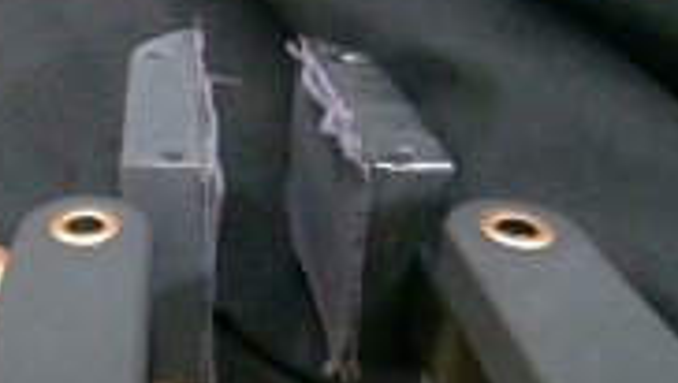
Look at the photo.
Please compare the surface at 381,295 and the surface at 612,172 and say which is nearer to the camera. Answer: The surface at 381,295.
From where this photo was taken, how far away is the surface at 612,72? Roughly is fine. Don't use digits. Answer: Five inches.
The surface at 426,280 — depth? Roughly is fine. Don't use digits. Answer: Three inches.
